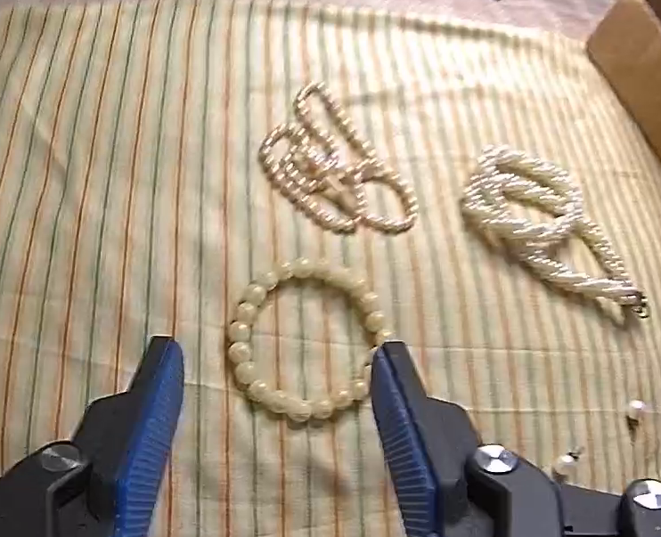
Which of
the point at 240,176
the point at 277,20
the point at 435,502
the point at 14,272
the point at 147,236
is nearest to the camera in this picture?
the point at 435,502

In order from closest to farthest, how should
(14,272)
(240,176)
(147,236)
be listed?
(14,272) → (147,236) → (240,176)

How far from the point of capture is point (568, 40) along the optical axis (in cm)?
32.4

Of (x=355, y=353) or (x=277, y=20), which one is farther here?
(x=277, y=20)

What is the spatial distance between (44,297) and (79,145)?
0.07 metres

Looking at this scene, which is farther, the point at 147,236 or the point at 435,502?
the point at 147,236

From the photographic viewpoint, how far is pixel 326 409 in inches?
7.23

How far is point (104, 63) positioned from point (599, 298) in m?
0.25

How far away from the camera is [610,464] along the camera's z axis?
20.4cm

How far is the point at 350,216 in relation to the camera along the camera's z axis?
0.723 feet

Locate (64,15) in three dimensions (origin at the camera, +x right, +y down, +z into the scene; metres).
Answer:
(-0.126, -0.120, 0.221)

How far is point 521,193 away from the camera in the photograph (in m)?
0.25

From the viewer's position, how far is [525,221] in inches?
9.02

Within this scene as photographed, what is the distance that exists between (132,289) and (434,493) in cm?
13.8

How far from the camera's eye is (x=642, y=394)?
0.22 meters

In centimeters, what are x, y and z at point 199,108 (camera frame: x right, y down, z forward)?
(-5.5, -6.8, 22.1)

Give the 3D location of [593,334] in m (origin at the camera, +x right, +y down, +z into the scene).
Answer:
(0.119, 0.032, 0.227)

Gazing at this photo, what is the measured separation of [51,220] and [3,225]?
19mm

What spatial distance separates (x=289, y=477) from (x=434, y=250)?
10.7cm

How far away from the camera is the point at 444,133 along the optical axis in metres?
0.25

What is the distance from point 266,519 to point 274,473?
0.02 meters

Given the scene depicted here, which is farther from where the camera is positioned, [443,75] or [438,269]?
[443,75]

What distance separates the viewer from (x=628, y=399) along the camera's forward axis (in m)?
0.22
